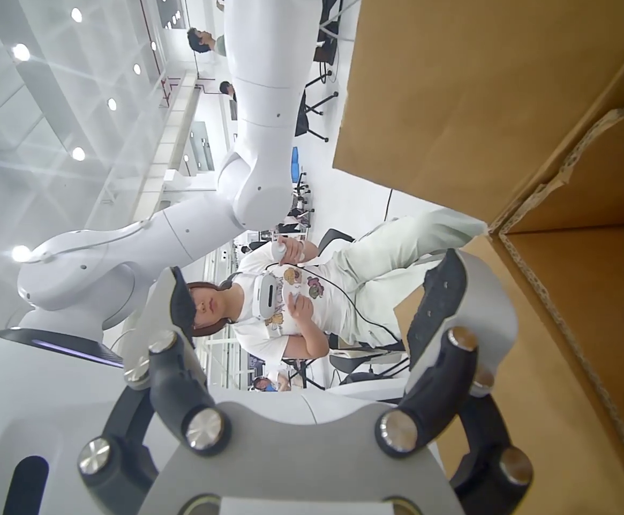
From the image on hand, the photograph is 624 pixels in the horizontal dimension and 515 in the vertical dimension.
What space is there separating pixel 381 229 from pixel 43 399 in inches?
32.13

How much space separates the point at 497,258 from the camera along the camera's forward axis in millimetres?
153

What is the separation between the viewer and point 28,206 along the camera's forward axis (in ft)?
10.901

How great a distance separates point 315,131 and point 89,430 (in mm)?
3602

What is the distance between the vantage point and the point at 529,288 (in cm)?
14.1

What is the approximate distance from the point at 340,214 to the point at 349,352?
181.8 cm

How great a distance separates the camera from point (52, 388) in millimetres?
204

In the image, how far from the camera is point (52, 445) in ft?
0.597

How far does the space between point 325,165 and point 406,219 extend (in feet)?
8.304

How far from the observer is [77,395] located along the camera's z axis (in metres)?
0.213

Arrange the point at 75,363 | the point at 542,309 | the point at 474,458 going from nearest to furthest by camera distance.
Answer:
the point at 474,458 < the point at 542,309 < the point at 75,363

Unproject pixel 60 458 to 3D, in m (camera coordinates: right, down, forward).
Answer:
(-0.200, 0.161, 0.181)

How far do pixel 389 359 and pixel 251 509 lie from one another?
0.952 meters

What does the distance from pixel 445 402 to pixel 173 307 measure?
0.093m

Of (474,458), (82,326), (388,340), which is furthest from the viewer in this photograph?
(388,340)

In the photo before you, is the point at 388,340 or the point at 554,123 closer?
the point at 554,123

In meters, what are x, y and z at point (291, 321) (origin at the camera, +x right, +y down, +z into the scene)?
(-0.084, 0.231, 0.919)

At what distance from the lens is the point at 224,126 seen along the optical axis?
17.201 feet

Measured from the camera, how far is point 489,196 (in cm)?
15.2

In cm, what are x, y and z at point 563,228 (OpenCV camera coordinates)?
(17.5, -2.0, 16.5)

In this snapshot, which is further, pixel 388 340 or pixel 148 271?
pixel 388 340

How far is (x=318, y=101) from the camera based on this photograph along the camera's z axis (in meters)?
2.971

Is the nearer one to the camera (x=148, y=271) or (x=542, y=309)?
(x=542, y=309)
